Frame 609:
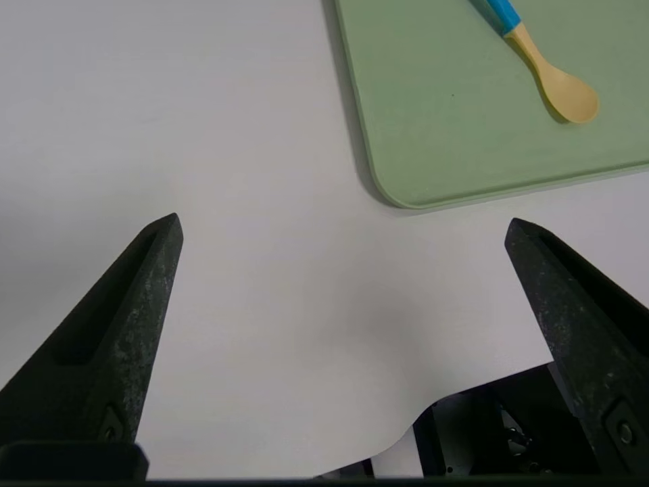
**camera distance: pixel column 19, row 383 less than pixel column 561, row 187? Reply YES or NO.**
YES

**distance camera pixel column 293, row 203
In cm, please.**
31.1 cm

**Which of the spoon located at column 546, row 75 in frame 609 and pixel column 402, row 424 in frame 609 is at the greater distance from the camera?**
the spoon located at column 546, row 75 in frame 609

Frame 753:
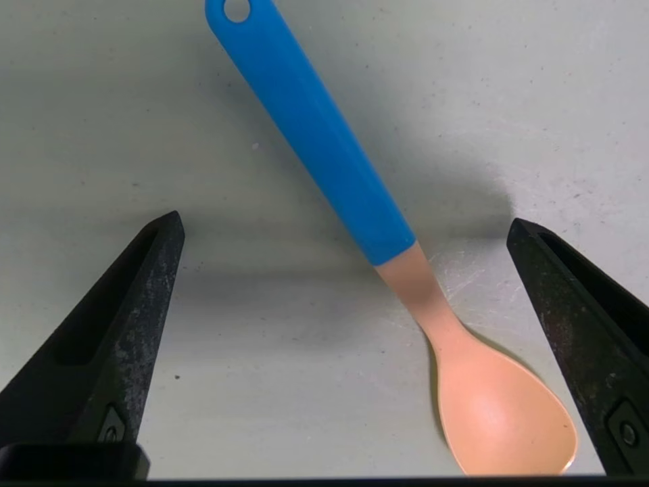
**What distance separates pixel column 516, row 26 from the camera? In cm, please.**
11.3 cm

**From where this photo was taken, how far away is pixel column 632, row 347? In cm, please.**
7.7 cm

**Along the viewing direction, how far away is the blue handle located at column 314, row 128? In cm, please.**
9.9 cm

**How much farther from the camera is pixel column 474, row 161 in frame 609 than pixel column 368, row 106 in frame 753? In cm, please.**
23.7 cm

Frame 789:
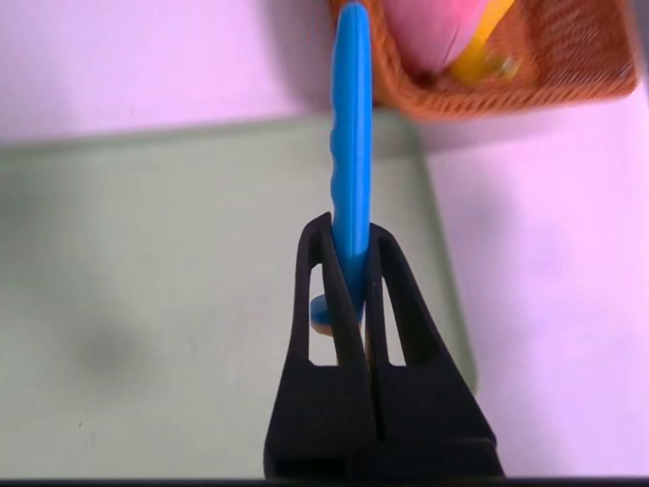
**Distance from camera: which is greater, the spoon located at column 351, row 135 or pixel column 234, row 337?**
pixel column 234, row 337

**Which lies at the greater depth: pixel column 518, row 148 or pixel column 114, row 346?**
pixel column 518, row 148

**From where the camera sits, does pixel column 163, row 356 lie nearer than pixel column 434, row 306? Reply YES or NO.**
YES

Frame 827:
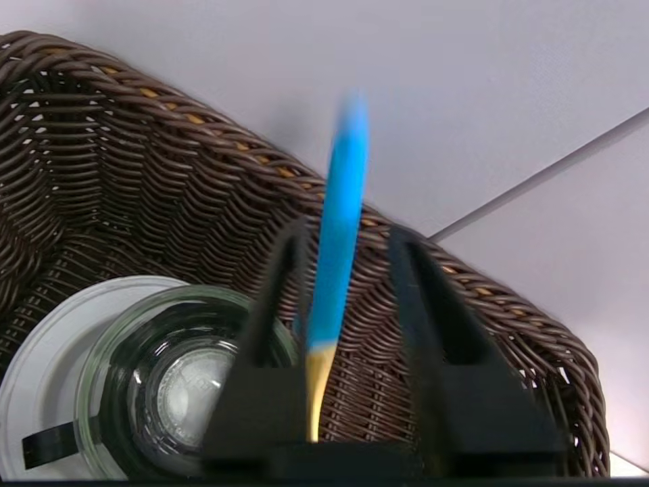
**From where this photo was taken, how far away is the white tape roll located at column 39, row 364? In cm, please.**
16.9 cm

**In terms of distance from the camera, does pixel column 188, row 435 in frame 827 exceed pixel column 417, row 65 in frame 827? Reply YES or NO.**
YES

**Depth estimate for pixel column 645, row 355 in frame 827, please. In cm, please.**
22.0 cm

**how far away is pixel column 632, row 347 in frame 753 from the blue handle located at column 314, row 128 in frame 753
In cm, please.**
7.5 cm

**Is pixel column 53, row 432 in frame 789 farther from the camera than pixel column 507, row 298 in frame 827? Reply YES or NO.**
YES

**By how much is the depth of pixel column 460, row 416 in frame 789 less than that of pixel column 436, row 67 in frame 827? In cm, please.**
6.1 cm

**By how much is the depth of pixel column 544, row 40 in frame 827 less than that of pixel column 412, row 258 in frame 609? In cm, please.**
21.5 cm

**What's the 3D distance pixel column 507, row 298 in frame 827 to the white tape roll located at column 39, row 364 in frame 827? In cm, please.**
20.1 cm

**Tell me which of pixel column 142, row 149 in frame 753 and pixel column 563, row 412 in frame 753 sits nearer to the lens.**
pixel column 142, row 149 in frame 753

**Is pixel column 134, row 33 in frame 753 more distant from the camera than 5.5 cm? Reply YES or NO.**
YES

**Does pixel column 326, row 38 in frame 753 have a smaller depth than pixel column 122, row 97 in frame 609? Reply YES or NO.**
YES

